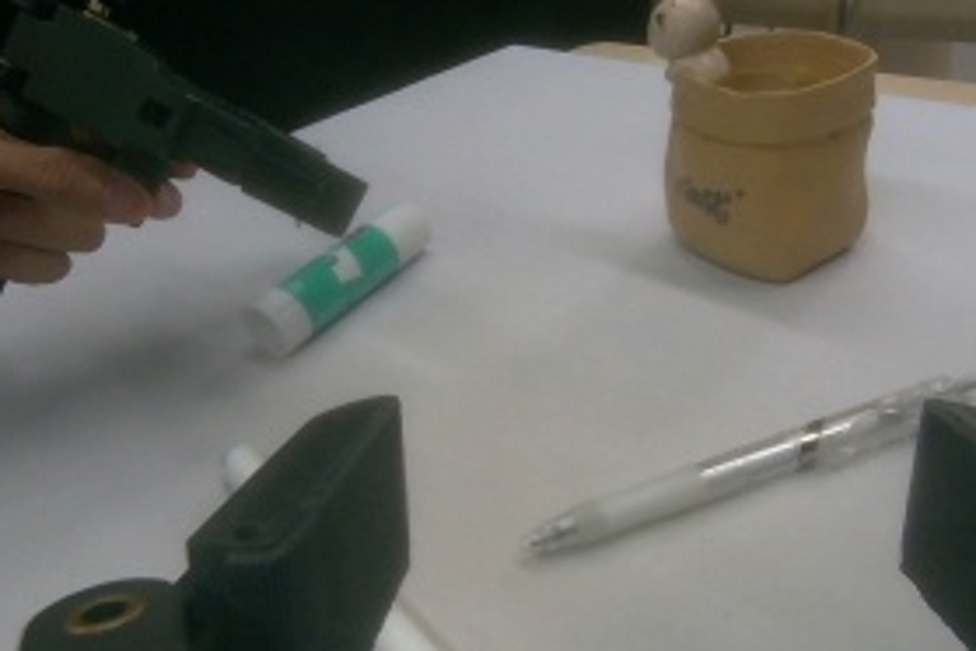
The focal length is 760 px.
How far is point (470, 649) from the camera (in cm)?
19.4
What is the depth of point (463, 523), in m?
0.229
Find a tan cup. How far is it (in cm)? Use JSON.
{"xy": [771, 127], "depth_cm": 26.8}
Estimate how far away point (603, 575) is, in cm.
20.6
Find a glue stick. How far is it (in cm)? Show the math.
Location: (355, 267)
Edge pixels: (323, 255), (358, 303)
Size in the image = √((358 − 323)² + (303 − 255)²) = 59 px
Physical size ≈ 2.5 cm
Distance = focal length × physical size ÷ size in the image = 760 × 2.5 ÷ 59 = 32.2 cm
